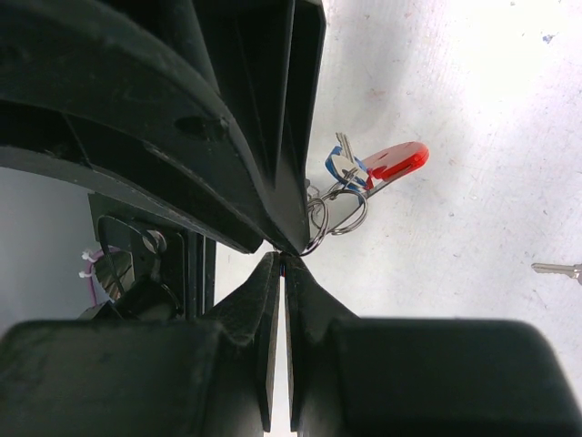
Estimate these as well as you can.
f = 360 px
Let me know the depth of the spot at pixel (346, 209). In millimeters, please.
157 millimeters
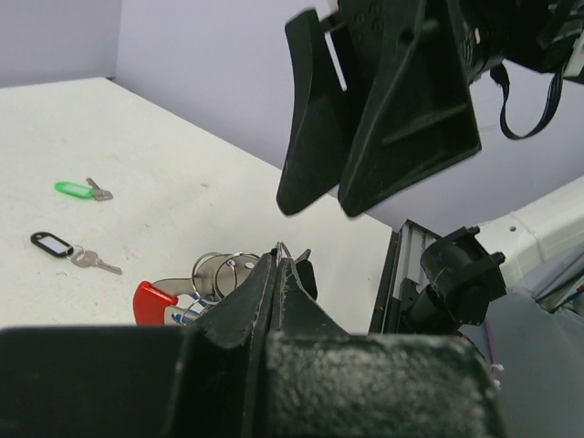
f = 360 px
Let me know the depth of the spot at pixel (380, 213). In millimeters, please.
756 millimeters
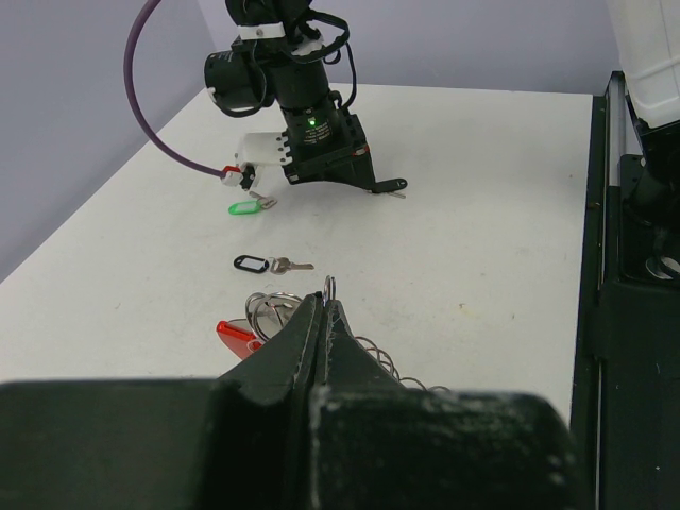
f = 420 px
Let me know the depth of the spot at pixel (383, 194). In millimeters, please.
553 millimeters
